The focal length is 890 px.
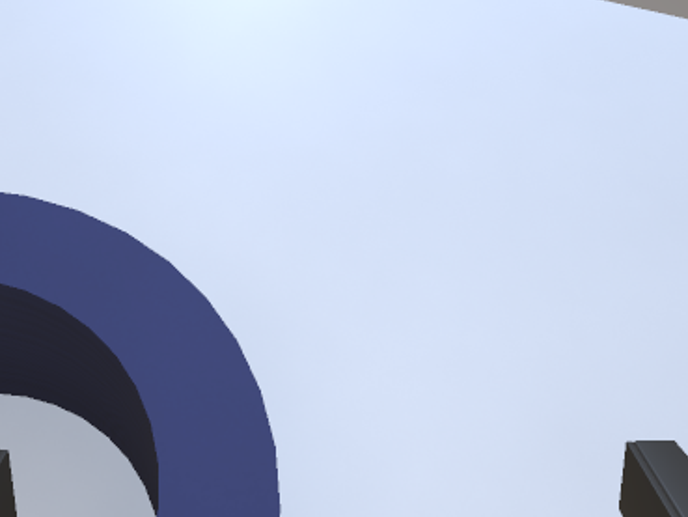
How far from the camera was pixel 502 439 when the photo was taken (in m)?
0.20

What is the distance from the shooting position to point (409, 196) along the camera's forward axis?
9.20 inches

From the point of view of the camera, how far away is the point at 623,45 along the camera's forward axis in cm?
28.0

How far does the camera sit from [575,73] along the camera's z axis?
0.884 ft
